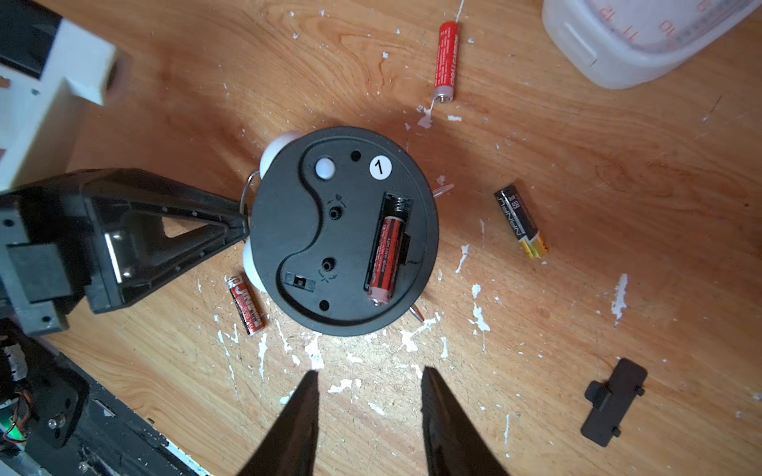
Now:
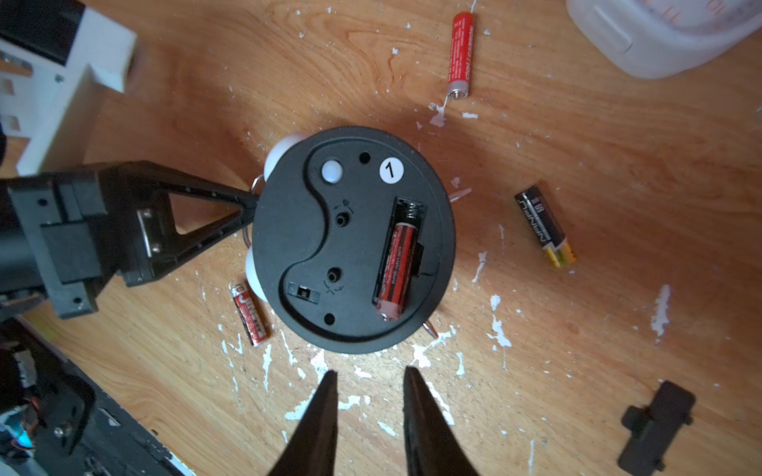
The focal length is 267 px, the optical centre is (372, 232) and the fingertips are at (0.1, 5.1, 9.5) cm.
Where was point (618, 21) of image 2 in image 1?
[584, 37]
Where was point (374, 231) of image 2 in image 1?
[365, 223]
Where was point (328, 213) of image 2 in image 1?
[322, 207]
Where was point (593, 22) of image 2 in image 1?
[565, 36]
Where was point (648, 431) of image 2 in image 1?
[607, 402]
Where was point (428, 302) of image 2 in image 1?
[414, 288]
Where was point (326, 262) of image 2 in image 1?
[320, 253]
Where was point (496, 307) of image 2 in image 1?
[476, 295]
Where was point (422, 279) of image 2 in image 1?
[409, 267]
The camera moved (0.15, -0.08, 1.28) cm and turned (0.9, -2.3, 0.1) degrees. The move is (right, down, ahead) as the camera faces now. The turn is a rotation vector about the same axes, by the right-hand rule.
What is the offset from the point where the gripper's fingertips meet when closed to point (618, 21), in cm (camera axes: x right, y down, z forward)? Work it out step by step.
Same point in image 1: (584, 37)
Lens distortion: small
Without the rotation = (584, 37) rotated by (-0.9, 2.3, -0.1) degrees = (599, 37)
Parallax in x = 599 - 618 = -19 px
Pixels from centre = 599 - 372 = 227 px
Depth = (focal length * move right - pixels from centre * move ahead) / parallax = (267 * 0.15 - 227 * 1.28) / (-19) = (40.05 - 290.56) / (-19) = -250.51 / (-19) = 13.2 cm
Right of the camera ~ 12.2 cm
Down from the camera ~ -9.7 cm
Offset = (right, down, depth) - fingertips = (12.2, -9.7, 13.2) - (0.1, 5.1, 9.5) = (12.1, -14.8, 3.7) cm
Between the fingers? no
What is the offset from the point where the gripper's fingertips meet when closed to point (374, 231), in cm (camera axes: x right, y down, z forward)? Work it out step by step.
Same point in image 1: (365, 223)
Lens distortion: small
Without the rotation = (365, 223) rotated by (-0.9, 2.3, -0.1) degrees = (376, 227)
Parallax in y = 227 - 231 = -4 px, too small to triangulate
Depth ~ 14.7 cm
Right of the camera = (x - centre x) * depth / focal length = (374 - 372) * 14.7 / 267 = 0.1 cm
Down from the camera = (y - centre y) * depth / focal length = (231 - 232) * 14.7 / 267 = -0.1 cm
Offset = (right, down, depth) - fingertips = (0.1, -0.1, 14.7) - (0.1, 5.1, 9.5) = (0.0, -5.2, 5.2) cm
Between the fingers? no
